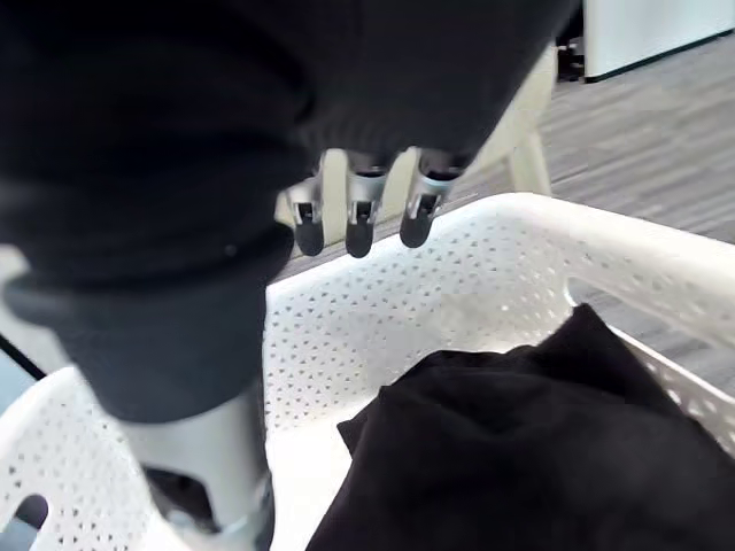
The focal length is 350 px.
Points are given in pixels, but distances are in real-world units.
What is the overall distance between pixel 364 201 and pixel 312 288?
0.12m

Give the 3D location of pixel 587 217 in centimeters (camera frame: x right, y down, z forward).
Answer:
(12.0, -3.8, 18.2)

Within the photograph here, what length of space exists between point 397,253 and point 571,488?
164 millimetres

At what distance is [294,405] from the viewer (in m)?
0.28

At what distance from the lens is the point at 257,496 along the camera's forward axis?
7.3 cm

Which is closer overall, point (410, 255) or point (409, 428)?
point (409, 428)

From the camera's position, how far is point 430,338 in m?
0.27

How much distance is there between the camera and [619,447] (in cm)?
12.6

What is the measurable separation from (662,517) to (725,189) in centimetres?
127.1

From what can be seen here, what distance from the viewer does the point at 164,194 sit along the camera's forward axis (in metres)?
0.04

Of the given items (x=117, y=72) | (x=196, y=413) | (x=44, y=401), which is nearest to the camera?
(x=117, y=72)

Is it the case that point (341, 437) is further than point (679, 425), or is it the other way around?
point (341, 437)

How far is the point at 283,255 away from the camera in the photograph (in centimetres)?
6.2

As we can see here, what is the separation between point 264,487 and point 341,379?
203 mm

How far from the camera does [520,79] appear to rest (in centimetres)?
6.3

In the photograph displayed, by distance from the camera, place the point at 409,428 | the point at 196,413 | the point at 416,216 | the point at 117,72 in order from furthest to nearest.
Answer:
1. the point at 409,428
2. the point at 416,216
3. the point at 196,413
4. the point at 117,72

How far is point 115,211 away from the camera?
42 mm

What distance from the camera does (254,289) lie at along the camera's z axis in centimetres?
5.9

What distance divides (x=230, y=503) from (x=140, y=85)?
2.83 inches

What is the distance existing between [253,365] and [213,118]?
4.2 centimetres

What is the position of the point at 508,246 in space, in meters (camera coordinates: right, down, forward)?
(0.101, -0.030, 0.233)

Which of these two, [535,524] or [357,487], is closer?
[535,524]

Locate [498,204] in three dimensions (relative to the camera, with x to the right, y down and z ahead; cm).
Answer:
(9.4, -5.7, 23.2)
